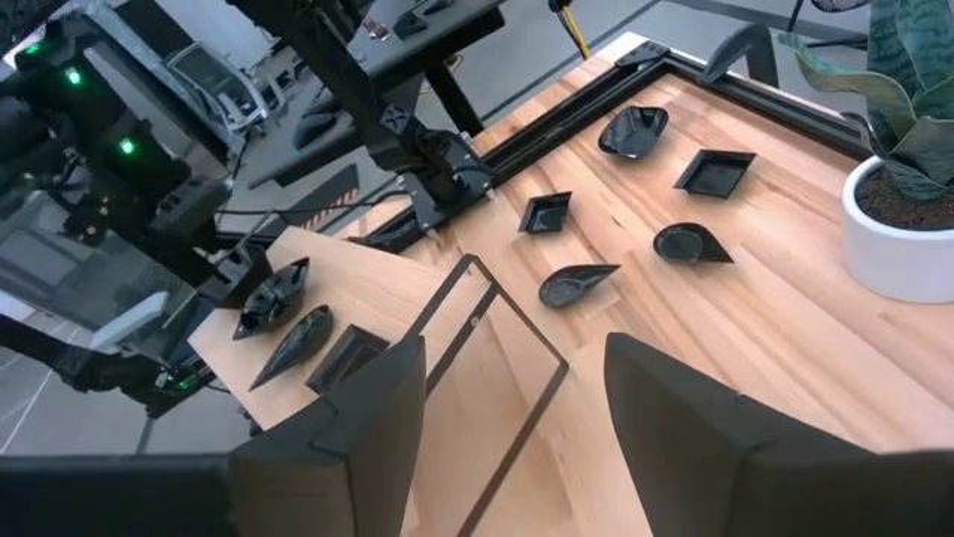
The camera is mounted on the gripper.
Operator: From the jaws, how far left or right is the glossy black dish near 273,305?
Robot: Left: 8.5 inches
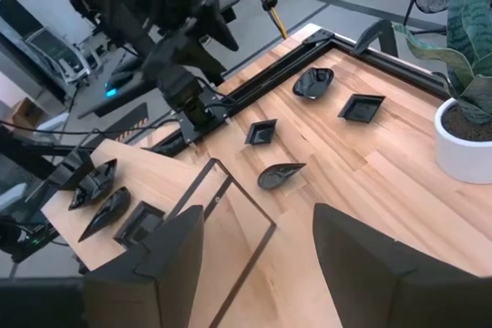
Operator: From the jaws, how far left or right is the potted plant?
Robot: Right: 10.6 inches
